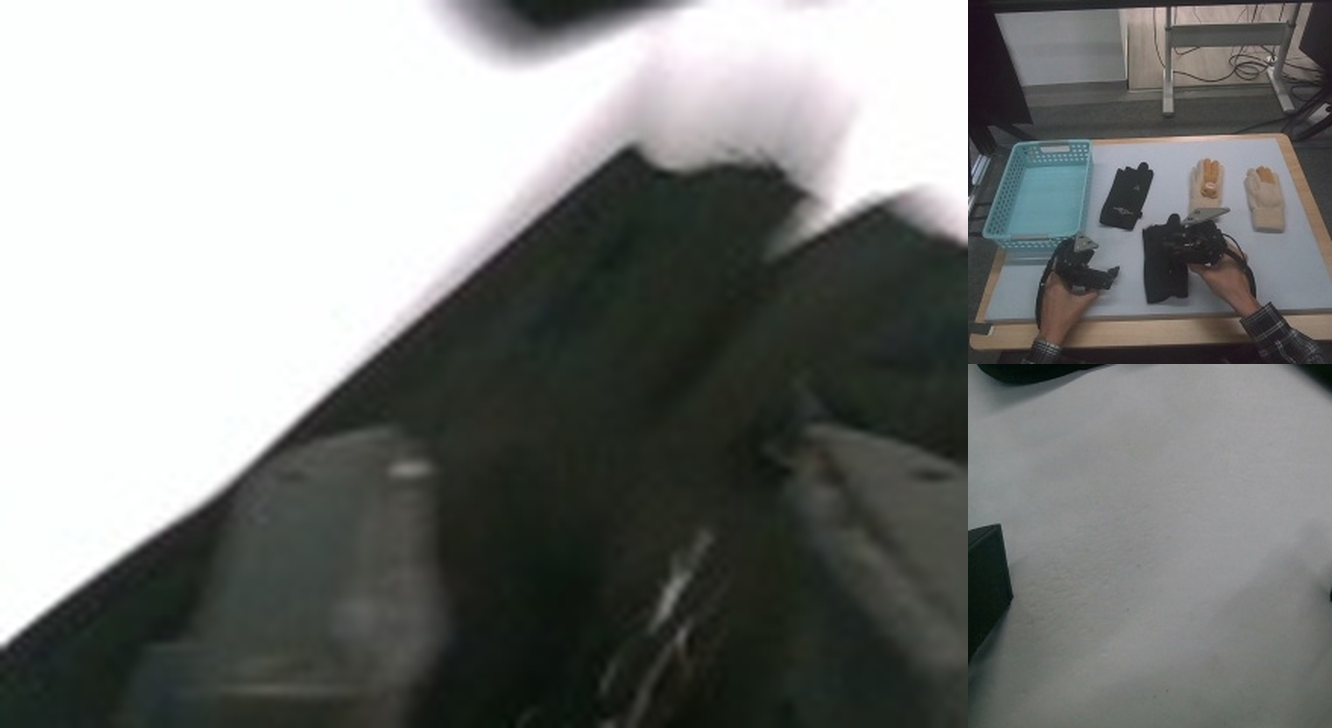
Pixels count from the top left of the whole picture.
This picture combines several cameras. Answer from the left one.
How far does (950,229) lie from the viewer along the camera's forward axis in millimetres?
192

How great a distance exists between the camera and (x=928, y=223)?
0.630ft

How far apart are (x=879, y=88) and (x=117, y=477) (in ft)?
0.366

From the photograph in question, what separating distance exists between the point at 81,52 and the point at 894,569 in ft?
0.571

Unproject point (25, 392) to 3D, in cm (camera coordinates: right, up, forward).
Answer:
(-5.8, -0.4, 19.4)

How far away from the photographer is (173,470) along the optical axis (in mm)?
186

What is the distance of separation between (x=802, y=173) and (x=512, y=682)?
80mm

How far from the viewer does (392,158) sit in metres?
0.210

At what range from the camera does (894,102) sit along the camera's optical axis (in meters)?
0.206

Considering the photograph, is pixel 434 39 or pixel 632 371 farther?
pixel 434 39

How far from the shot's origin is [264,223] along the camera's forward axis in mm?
206

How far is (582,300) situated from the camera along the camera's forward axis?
0.620 ft

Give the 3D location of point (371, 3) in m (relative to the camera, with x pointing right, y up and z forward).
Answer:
(-0.016, 0.052, 0.227)

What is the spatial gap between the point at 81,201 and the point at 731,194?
3.45 inches

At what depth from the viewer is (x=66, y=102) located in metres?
0.223

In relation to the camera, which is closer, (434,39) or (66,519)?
(66,519)

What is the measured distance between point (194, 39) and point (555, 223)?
65mm

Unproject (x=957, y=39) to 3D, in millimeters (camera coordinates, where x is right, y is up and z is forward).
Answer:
(64, 44, 211)

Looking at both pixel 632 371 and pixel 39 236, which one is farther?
pixel 39 236

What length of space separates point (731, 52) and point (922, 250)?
4.3 cm

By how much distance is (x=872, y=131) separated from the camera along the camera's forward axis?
20.4cm
